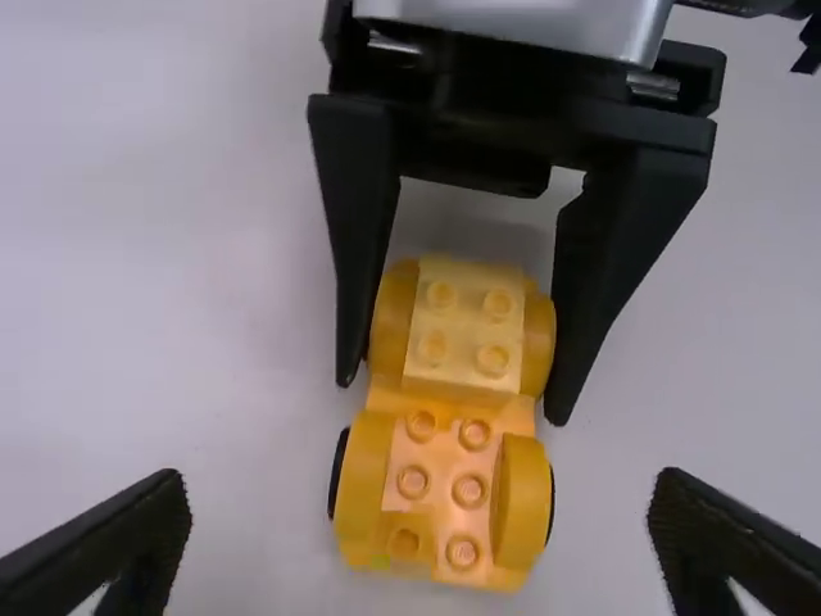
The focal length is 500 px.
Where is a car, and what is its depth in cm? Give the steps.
Position in the image: (449, 402)
Edges: (431, 578), (480, 263)
Size in pixels = sqrt((480 - 431)^2 + (578 - 263)^2) = 319 px
Physical size ≈ 8.8 cm
Depth = focal length * physical size / size in pixels = 500 * 8.8 / 319 = 13.8 cm
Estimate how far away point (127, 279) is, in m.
0.181
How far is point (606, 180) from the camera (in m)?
0.140
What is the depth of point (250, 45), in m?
0.236
